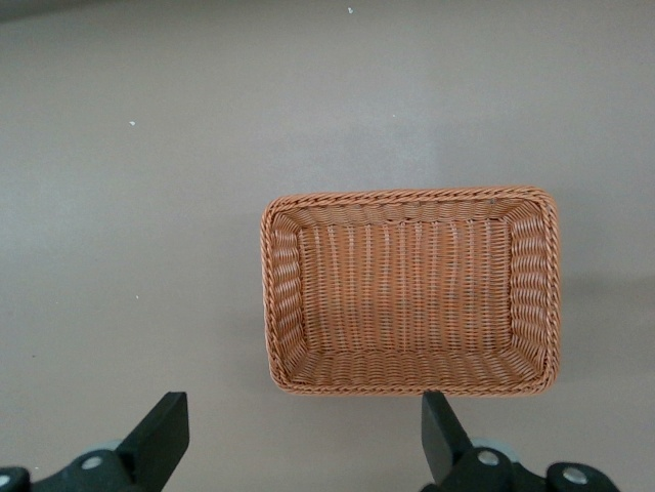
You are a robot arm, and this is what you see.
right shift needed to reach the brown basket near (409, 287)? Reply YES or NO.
YES
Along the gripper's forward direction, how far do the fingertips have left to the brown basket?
35.2 cm
